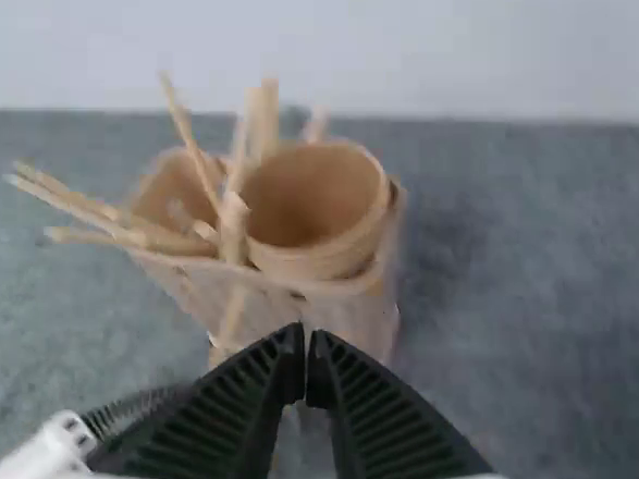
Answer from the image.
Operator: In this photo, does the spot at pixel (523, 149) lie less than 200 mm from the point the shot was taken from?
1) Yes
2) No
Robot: 2
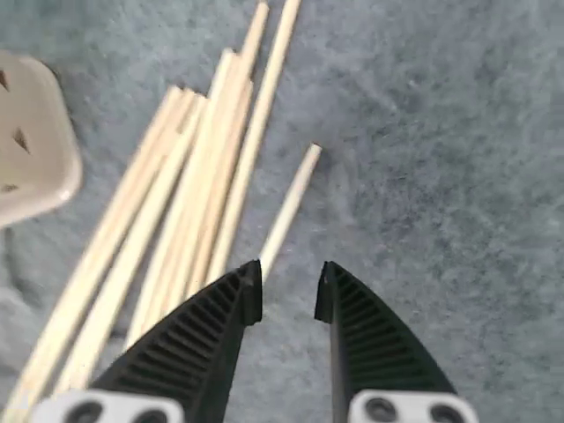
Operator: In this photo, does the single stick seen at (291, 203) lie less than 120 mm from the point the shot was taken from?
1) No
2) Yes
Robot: 1
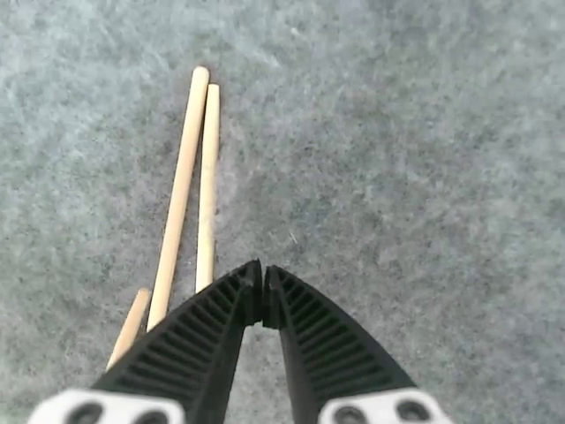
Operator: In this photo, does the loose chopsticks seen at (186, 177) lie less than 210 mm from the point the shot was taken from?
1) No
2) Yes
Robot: 2
